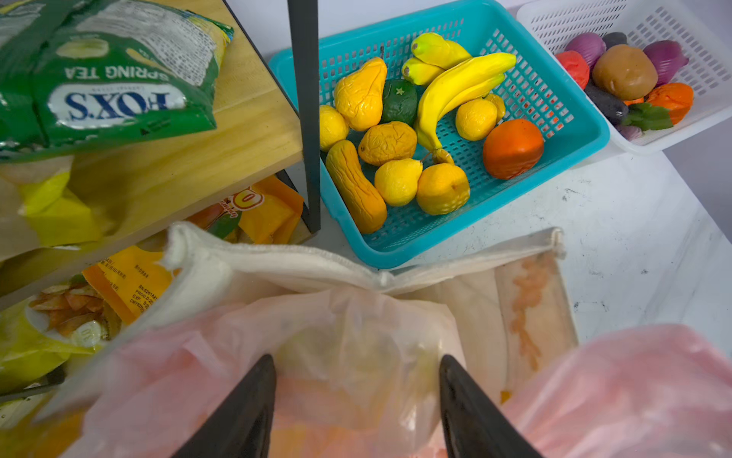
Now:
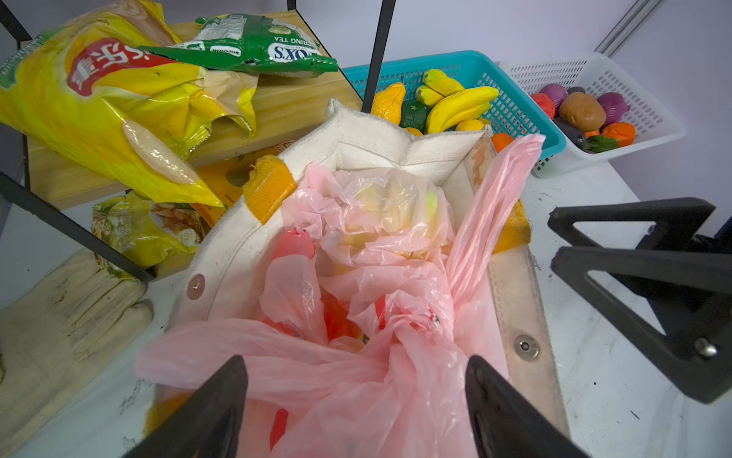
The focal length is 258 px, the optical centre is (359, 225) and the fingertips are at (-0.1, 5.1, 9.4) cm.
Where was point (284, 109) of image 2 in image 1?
[171, 165]
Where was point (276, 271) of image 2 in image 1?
out of view
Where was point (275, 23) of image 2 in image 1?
[88, 26]
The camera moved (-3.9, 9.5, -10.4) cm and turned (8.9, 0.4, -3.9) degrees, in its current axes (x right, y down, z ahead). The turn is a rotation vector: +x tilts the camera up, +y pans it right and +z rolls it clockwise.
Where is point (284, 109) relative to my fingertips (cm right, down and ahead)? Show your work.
Same point in image 1: (171, 165)
Lens distortion: small
Corrected for the turn = (171, 165) rotated by (-8.9, -0.4, 3.9) degrees = (176, 194)
Shift in x = 176 − 284 = -108 px
Pixels from centre = 176 − 359 = -183 px
Depth = (focal length × move right − pixels from centre × move ahead) / shift = (258 × (-3.9) − (-183) × (-10.4)) / (-108) = (-1006.2 − 1903.2) / (-108) = -2909.4 / (-108) = 26.9 cm
Right of the camera ≈ -7.8 cm
Down from the camera ≈ -11.3 cm
Offset = (right, down, depth) − fingertips = (-7.8, -11.3, 26.9) − (-0.1, 5.1, 9.4) = (-7.7, -16.4, 17.5) cm
Between the fingers? no
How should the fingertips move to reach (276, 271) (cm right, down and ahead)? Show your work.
Same point in image 1: out of view, so can't triangulate
Depth ≈ 18.5 cm
Right of the camera ≈ -5.9 cm
Down from the camera ≈ 3.1 cm
Offset = (right, down, depth) − fingertips = (-5.9, 3.1, 18.5) − (-0.1, 5.1, 9.4) = (-5.8, -2.0, 9.1) cm
Between the fingers? no
